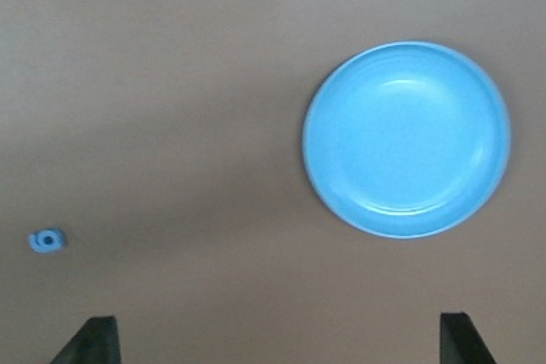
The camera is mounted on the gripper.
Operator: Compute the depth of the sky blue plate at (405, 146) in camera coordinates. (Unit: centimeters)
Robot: 55.3
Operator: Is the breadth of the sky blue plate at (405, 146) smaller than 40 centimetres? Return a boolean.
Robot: true
